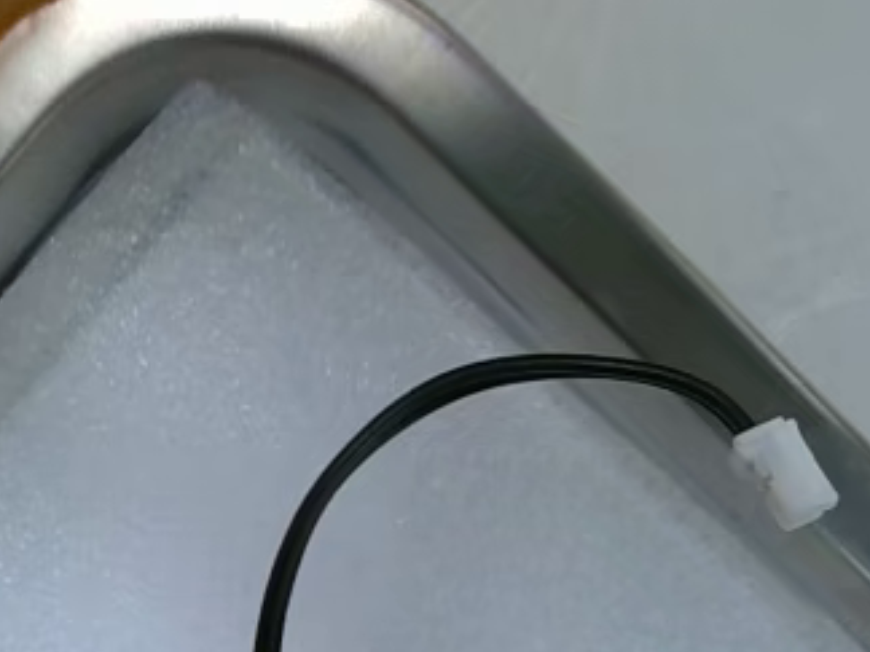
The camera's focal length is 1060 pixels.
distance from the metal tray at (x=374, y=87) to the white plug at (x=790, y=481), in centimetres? ~6.7 centimetres.
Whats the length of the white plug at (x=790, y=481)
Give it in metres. ~0.013 metres.
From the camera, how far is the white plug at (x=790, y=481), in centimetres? ~12.4 centimetres.
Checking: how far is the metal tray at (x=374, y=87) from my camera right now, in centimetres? ~11.9 centimetres.
